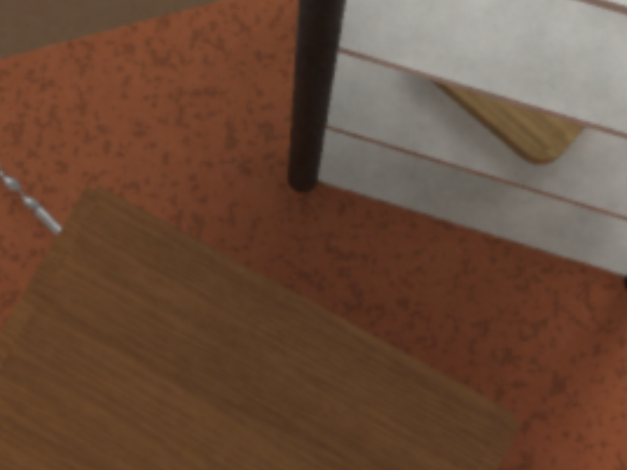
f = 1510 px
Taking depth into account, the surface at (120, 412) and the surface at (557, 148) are 30.9 centimetres apart.
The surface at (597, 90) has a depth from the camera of 76.1 centimetres.
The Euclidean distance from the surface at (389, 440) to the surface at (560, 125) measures 24.3 centimetres.
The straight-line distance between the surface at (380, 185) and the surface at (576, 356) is 18.2 centimetres.
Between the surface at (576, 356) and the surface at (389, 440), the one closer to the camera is the surface at (389, 440).
